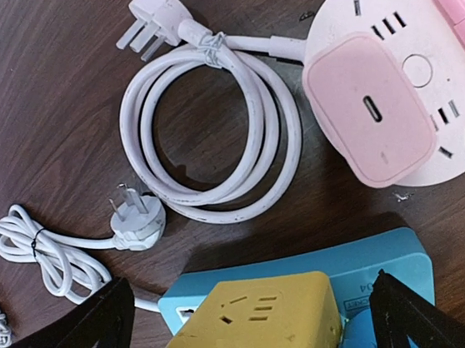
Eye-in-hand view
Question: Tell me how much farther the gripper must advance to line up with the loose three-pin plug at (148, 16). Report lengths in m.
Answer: 0.080 metres

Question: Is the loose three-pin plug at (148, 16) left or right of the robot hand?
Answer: left

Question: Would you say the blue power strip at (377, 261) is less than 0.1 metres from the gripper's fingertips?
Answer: yep

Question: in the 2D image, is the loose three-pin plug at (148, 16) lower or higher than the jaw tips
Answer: higher

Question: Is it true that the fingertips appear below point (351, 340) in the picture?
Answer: nope

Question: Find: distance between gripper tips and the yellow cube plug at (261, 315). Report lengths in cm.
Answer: 0.8 centimetres

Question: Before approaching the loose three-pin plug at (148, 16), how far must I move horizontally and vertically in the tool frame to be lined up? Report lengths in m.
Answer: left by 0.052 metres, then up by 0.097 metres

